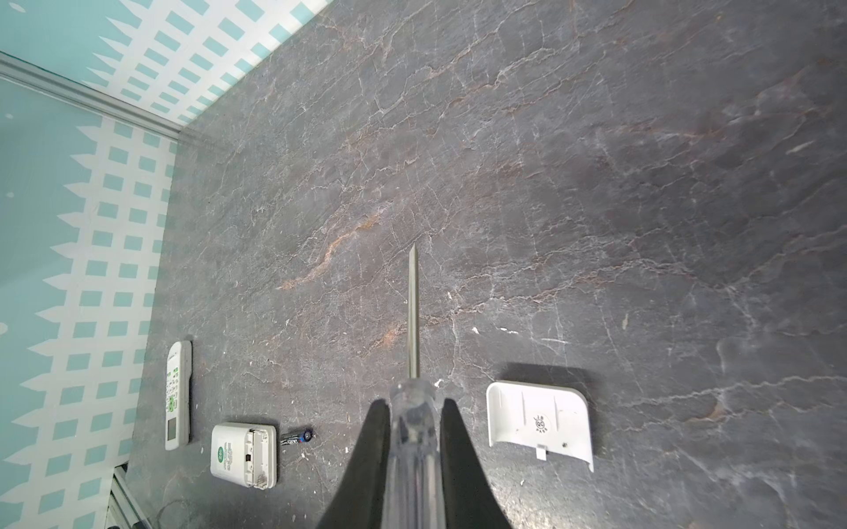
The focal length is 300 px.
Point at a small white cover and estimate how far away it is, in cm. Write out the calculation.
Location: (536, 415)
Opposite edges: (488, 418), (589, 431)
Apparent span = sqrt((589 - 488)**2 + (431 - 418)**2) = 102 px
Actual span ~ 5.4 cm
Distance = focal length * actual span / apparent span = 300 * 5.4 / 102 = 15.9 cm
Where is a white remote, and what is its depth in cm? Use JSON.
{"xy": [178, 373], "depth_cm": 46.0}
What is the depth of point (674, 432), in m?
0.141
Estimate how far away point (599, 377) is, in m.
0.160
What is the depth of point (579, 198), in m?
0.178
